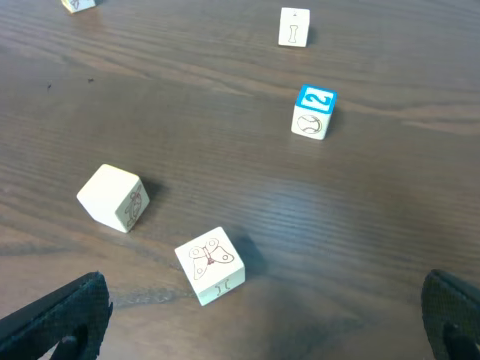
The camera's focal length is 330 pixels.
What's the grasp width for the plain yellow block at column 114, row 196?
A) 4.0cm
B) 12.2cm
C) 7.0cm
A
Find the depth of the plain yellow block at column 114, row 196.
A) 9.6cm
B) 20.1cm
B
Please report the distance between the lens and the butterfly block at column 209, row 264.
A) 32.0cm
B) 18.1cm
B
